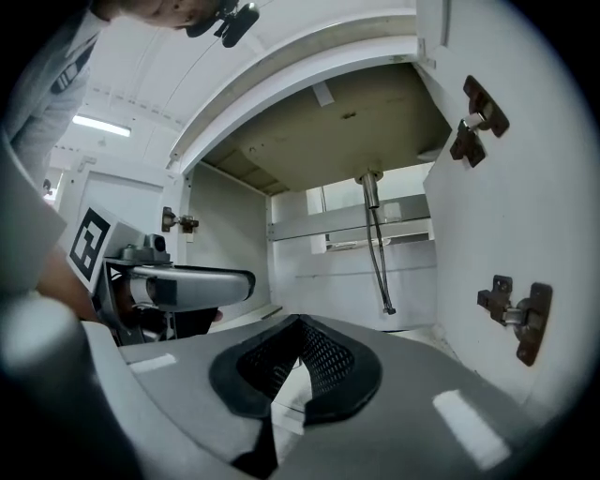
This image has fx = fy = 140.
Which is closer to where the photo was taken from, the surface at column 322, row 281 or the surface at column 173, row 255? surface at column 173, row 255
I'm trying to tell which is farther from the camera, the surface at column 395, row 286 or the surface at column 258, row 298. surface at column 258, row 298
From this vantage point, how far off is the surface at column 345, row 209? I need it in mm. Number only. 522
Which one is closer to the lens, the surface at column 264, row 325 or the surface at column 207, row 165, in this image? surface at column 264, row 325
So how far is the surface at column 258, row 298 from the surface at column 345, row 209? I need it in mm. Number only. 503
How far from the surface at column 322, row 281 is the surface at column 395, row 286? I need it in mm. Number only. 292
